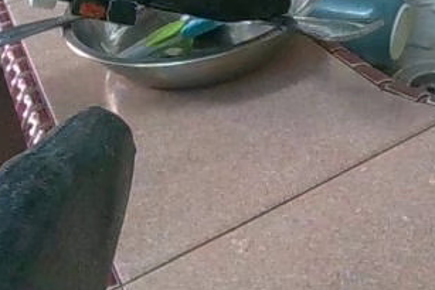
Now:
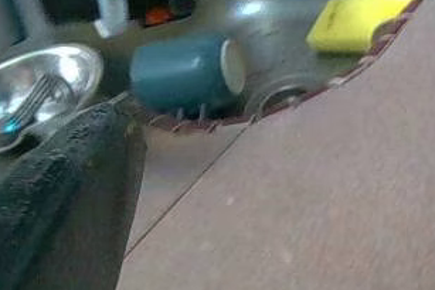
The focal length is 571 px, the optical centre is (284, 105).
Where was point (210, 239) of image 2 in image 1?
[405, 211]
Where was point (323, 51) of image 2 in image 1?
out of view
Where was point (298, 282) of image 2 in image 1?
out of view
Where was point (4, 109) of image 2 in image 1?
out of view
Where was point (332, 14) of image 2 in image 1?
out of view
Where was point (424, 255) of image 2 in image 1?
out of view
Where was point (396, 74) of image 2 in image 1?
out of view
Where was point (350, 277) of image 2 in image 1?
out of view
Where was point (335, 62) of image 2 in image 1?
out of view
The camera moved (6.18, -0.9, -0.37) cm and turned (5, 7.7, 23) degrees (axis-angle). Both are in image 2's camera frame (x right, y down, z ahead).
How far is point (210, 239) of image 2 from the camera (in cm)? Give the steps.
Match in image 1: (405, 211)
Lens distortion: small
Without the rotation = (405, 211) rotated by (-5, -7.7, -23) degrees = (371, 218)
Parallax in x = 371 − 210 = 161 px
Pixels from centre = 371 − 284 = 87 px
Depth = (focal length × move right − pixels from centre × move ahead) ÷ parallax = (571 × 6.18 − 87 × (-0.37)) ÷ 161 = (3528.78 − (-32.19)) ÷ 161 = 3560.97 ÷ 161 = 22.1 cm
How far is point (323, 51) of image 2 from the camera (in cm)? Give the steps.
Match in image 1: out of view, so can't triangulate
Estimated depth ≈ 58.9 cm
